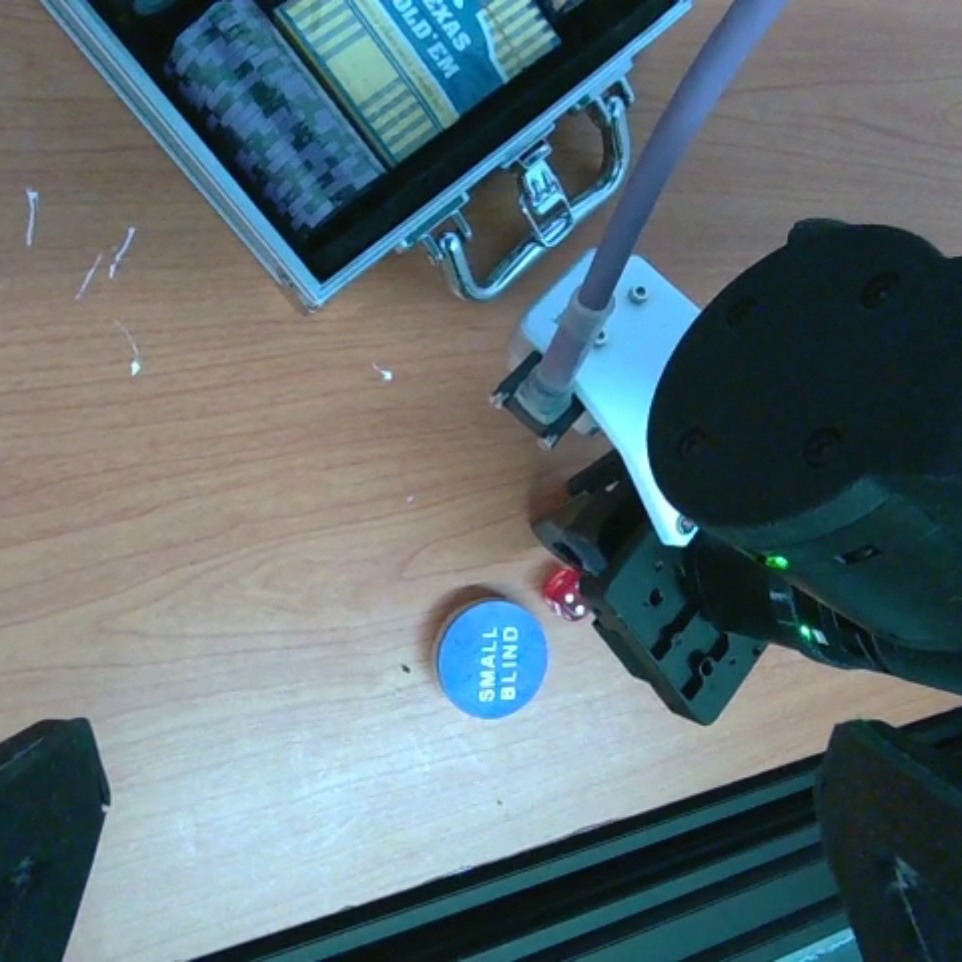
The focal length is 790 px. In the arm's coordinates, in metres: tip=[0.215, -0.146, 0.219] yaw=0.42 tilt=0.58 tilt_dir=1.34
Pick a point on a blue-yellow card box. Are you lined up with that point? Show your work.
Blue-yellow card box: pixel (405, 61)
Spot straight below the gripper: (252, 585)
Error right in the image ≈ 0.049 m
Error up in the image ≈ 0.192 m
Image right, in the arm's axes = (cos(yaw), sin(yaw)) = (cos(0.42), sin(0.42)) = (0.913, 0.408)
Image up, in the arm's axes = (-sin(yaw), cos(yaw)) = (-0.408, 0.913)
Move = error right × image right + error up × image up = 0.049 × (0.913, 0.408) + 0.192 × (-0.408, 0.913) = (-0.034, 0.195) m
New position = tip + move = (0.215, -0.146) + (-0.034, 0.195) = (0.181, 0.049) m
Length of the move = √((-0.034)² + 0.195²) = 0.198 m
Lined up (within 0.02 m)? 0.198 ≥ 0.02, so no
